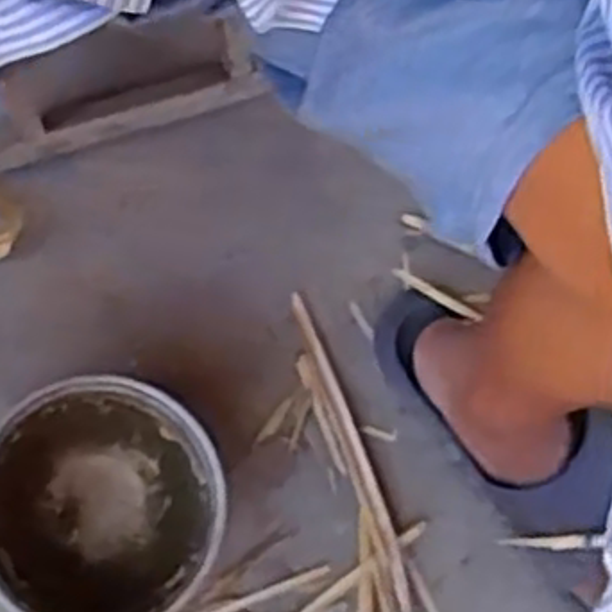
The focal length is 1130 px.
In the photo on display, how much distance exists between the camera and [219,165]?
889 mm

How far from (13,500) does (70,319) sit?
13.7 cm

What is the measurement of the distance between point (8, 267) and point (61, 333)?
2.50 inches

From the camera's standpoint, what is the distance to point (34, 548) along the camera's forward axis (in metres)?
0.77

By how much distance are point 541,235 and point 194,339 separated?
34.6 cm

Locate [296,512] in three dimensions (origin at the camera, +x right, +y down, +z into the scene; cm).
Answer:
(-0.8, 14.6, 82.1)

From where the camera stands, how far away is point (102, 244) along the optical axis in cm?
84.4

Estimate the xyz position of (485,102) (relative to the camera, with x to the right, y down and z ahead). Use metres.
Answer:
(0.074, -0.084, 0.466)

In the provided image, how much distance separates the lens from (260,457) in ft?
2.70

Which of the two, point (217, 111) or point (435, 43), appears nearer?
point (435, 43)

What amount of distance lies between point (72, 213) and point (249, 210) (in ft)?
0.46

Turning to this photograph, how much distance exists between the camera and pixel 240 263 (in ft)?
2.85

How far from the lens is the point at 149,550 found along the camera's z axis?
784 mm

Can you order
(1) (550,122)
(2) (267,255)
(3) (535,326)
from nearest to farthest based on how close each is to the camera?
(1) (550,122), (3) (535,326), (2) (267,255)

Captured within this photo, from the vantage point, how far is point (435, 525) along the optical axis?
0.84 m

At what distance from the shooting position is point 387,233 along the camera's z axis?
34.83 inches

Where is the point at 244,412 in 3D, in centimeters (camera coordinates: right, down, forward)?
(-4.6, 7.7, 83.1)

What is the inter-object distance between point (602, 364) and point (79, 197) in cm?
44.0

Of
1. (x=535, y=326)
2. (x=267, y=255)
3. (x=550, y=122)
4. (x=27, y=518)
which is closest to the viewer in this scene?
(x=550, y=122)

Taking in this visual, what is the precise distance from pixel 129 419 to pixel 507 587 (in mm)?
293

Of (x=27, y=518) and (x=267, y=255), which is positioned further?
(x=267, y=255)

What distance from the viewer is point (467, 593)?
836mm

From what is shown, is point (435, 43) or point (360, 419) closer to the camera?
point (435, 43)
